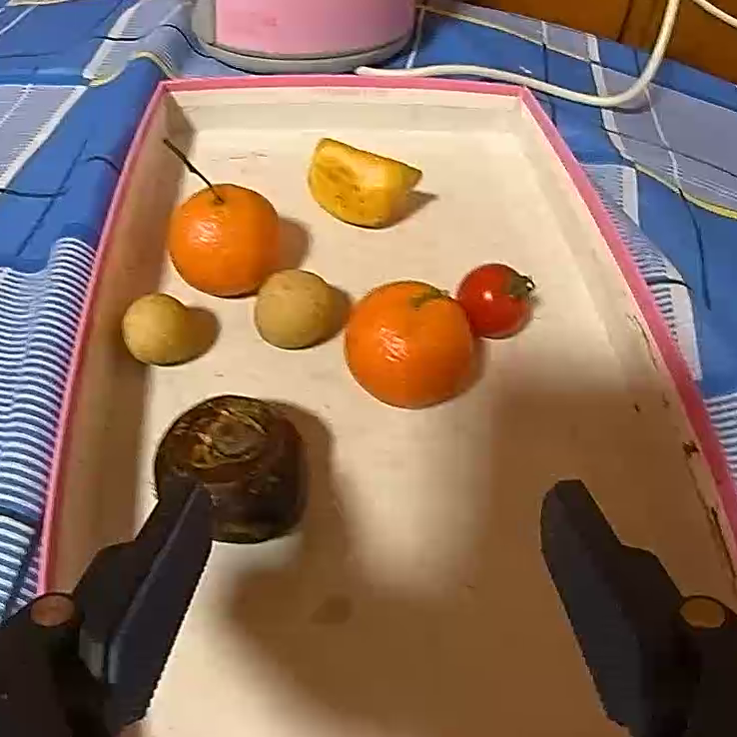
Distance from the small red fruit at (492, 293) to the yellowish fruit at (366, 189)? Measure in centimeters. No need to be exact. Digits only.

7

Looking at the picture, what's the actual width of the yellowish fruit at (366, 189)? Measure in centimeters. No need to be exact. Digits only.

3

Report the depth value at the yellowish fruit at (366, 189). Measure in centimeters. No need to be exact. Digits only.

24

